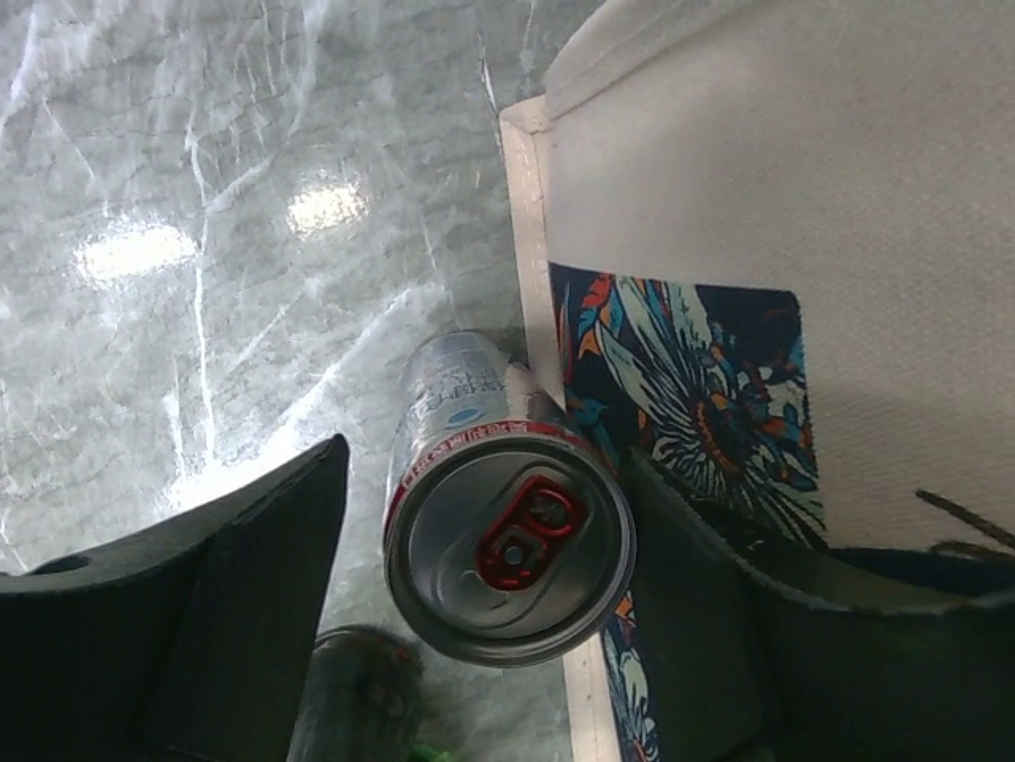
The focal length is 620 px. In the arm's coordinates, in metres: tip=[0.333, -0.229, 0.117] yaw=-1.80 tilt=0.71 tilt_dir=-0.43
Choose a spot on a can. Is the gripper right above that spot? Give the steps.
Can: at (509, 524)
Where the gripper would land: (480, 458)
Error right in the picture ≈ 0.002 m
Error up in the picture ≈ -0.004 m
Picture right, in the arm's axes = (cos(yaw), sin(yaw)) = (cos(-1.80), sin(-1.80)) = (-0.227, -0.974)
Picture up, in the arm's axes = (-sin(yaw), cos(yaw)) = (0.974, -0.227)
Move = error right · picture right + error up · picture up = 0.002 · (-0.227, -0.974) + (-0.004) · (0.974, -0.227) = (-0.004, -0.001) m
Goal = tip + move = (0.333, -0.229) + (-0.004, -0.001) = (0.329, -0.230) m
Distance to move = √((-0.004)² + (-0.001)²) = 0.004 m
Lined up (within 0.02 m)? 0.004 < 0.02, so yes
